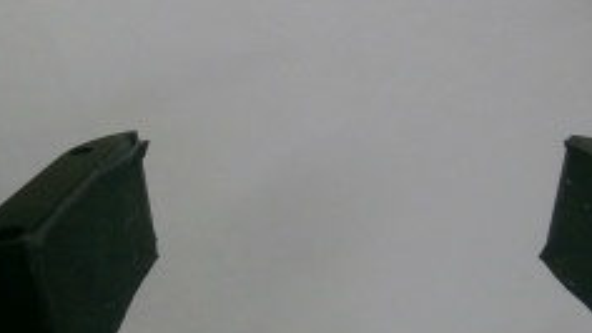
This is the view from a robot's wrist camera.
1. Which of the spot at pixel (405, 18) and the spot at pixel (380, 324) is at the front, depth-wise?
The spot at pixel (380, 324)
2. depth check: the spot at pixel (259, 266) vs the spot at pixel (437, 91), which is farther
The spot at pixel (437, 91)
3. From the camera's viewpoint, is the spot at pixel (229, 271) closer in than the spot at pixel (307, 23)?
Yes
